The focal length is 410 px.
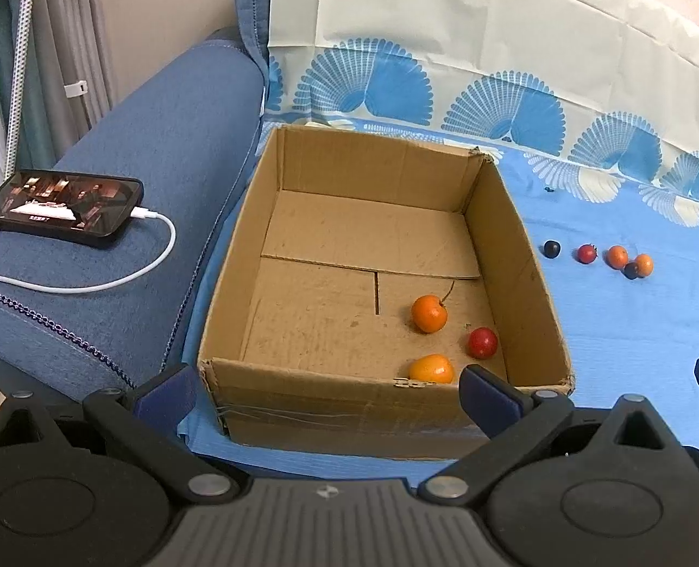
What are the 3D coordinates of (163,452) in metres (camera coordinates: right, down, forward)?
(-0.035, 0.033, 0.067)

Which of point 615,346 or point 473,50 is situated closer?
point 615,346

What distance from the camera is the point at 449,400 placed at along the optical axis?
0.27 m

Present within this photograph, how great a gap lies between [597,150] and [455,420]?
29.72 inches

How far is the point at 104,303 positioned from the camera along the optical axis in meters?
0.26

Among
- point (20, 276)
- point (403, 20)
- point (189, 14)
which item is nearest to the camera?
point (20, 276)

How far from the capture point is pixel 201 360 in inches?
9.82

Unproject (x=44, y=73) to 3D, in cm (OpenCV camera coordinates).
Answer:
(-60.6, -41.8, 55.2)

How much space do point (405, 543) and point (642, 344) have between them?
580 millimetres

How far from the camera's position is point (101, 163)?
0.34m

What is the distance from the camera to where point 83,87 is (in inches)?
23.88

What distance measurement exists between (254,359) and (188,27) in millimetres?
849

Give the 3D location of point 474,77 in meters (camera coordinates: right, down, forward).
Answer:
(0.241, -0.385, 0.667)

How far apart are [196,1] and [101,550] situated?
3.358 ft

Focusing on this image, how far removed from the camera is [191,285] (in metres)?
0.40

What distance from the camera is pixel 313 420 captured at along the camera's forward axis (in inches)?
11.64

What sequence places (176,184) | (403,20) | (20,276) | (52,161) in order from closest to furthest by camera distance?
(20,276), (176,184), (403,20), (52,161)

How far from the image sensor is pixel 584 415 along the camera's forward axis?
0.277 ft

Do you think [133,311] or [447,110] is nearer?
[133,311]

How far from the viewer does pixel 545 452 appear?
0.250 feet

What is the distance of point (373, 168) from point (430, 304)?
0.696 ft

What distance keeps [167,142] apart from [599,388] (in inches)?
22.86

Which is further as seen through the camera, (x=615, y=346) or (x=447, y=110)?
(x=447, y=110)
